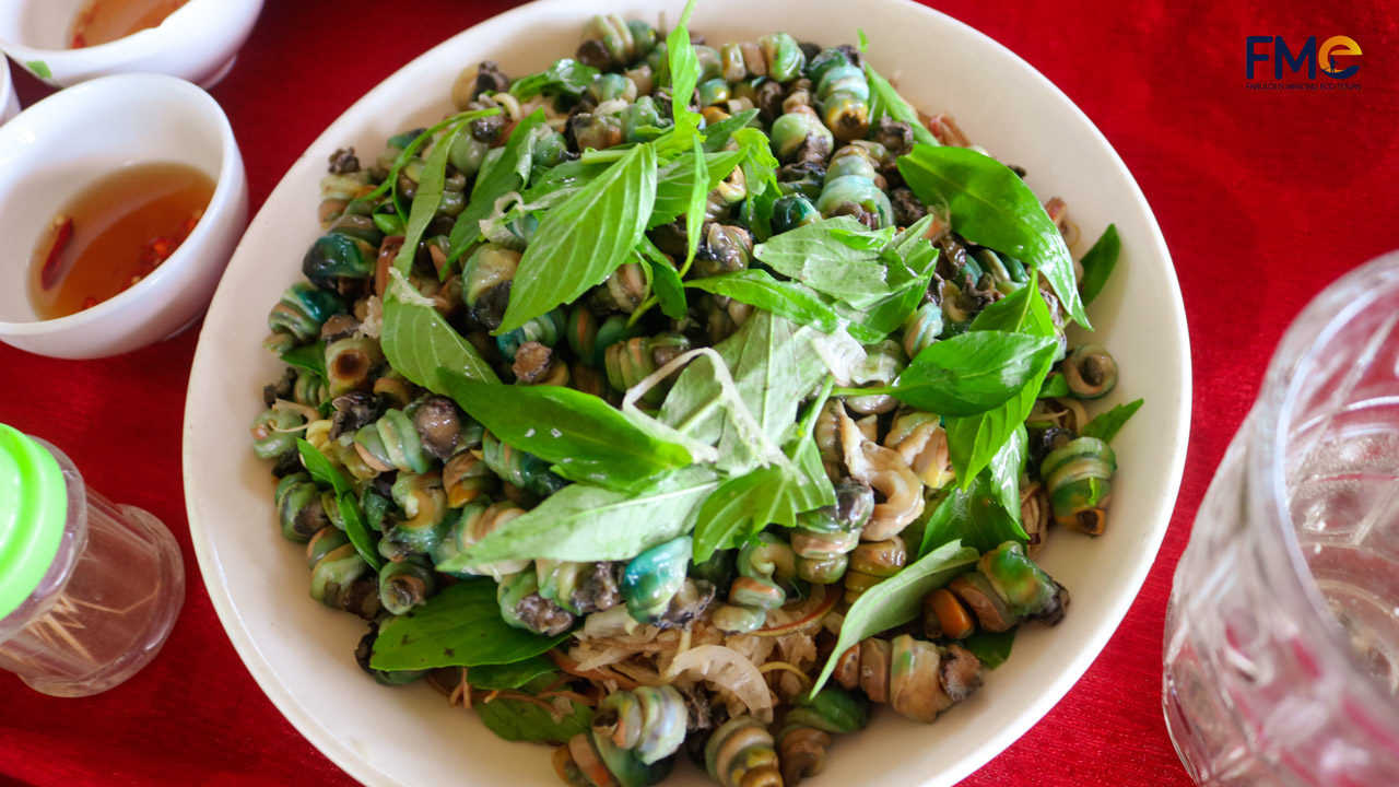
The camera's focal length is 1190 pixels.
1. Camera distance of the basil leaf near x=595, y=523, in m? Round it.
I'd estimate 0.28 metres.
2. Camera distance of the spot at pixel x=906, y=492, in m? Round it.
I'd estimate 0.31 metres.
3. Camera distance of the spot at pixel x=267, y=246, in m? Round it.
I'd estimate 0.38 metres.
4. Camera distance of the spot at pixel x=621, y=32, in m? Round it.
I'd estimate 0.40 metres.
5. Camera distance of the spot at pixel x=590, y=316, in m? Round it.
I'd estimate 0.33 metres.
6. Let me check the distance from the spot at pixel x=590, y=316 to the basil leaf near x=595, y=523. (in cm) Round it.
About 7 centimetres, straight-line.
